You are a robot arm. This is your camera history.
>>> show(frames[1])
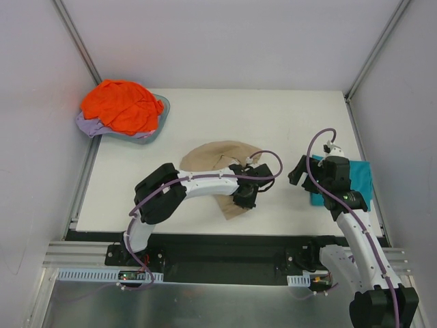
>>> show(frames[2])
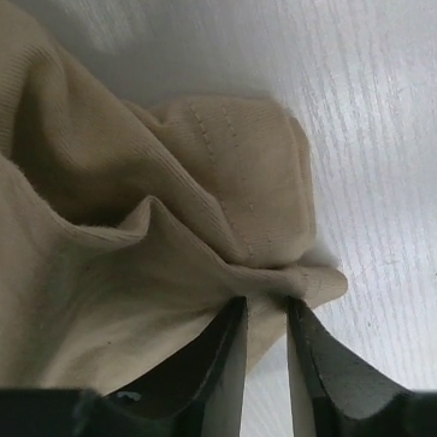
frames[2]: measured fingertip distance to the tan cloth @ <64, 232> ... 6.5 cm
